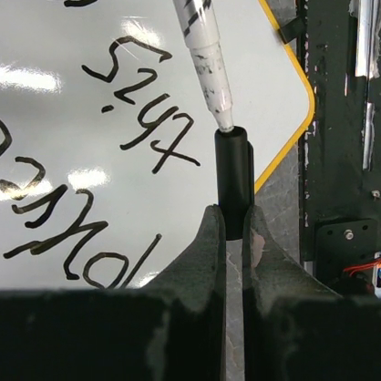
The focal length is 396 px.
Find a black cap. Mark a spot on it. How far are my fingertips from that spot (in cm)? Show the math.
Where the fingertips would meet: at (236, 212), depth ≈ 14.9 cm
Black cap: at (233, 167), depth ≈ 13.1 cm
Forward = object depth - fingertip depth = 13.1 - 14.9 = -1.8 cm
Right of the fingertips ≈ -0.1 cm
Down from the fingertips ≈ -1.7 cm
Straight-line distance = sqrt(forward^2 + right^2 + down^2) = sqrt((-1.8)^2 + (-0.1)^2 + (-1.7)^2) = 2.5 cm
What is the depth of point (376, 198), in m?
0.421
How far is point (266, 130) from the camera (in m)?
0.304
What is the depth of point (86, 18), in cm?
21.7
